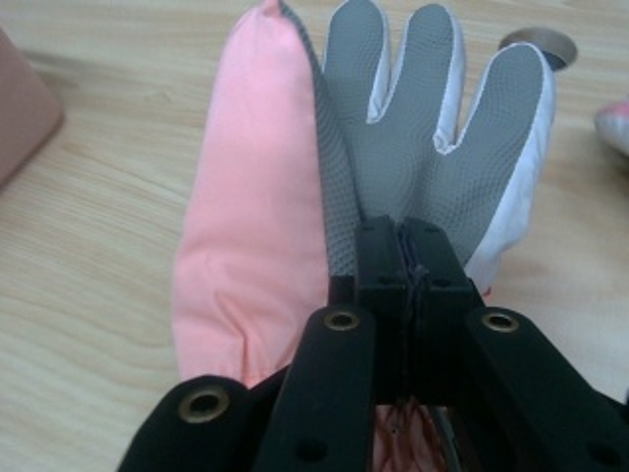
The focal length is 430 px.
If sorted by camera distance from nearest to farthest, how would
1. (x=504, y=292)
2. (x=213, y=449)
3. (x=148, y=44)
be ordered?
1. (x=213, y=449)
2. (x=504, y=292)
3. (x=148, y=44)

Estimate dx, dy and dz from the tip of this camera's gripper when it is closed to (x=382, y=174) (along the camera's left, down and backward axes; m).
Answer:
(-0.002, -0.025, -0.018)

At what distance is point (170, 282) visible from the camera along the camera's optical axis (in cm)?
22.8

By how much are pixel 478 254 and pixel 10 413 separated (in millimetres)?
219

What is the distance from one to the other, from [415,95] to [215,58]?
238mm

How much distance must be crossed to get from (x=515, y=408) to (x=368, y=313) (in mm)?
28

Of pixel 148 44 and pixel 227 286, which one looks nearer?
pixel 227 286

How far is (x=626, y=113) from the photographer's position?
180 millimetres

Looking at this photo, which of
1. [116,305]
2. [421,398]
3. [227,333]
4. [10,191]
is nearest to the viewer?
[421,398]

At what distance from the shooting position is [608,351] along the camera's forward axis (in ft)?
0.551

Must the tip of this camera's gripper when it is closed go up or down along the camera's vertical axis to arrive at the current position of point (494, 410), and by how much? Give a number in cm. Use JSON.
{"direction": "down", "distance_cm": 1.8}

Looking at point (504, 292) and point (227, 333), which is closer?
point (227, 333)

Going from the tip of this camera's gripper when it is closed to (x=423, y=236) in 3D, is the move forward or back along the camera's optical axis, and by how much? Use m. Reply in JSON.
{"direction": "back", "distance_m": 0.019}

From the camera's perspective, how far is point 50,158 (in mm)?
298

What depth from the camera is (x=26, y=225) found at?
0.268m

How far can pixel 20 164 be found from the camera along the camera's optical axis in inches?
11.52

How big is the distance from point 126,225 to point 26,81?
0.119 metres

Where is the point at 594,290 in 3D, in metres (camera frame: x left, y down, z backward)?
(-0.127, 0.025, -0.182)

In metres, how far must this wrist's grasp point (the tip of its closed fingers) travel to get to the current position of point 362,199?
0.025

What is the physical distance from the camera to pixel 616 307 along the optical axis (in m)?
0.176

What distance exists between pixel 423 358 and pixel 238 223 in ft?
0.284

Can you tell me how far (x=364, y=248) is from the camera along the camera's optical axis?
9.2 cm

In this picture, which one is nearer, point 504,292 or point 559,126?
point 504,292

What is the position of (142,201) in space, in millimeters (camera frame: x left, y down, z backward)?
(101, -20, -262)

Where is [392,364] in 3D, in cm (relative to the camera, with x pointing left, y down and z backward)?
(-1.5, 2.5, -8.1)

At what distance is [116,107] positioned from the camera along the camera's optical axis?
0.316 m

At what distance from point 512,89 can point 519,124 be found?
0.014 metres
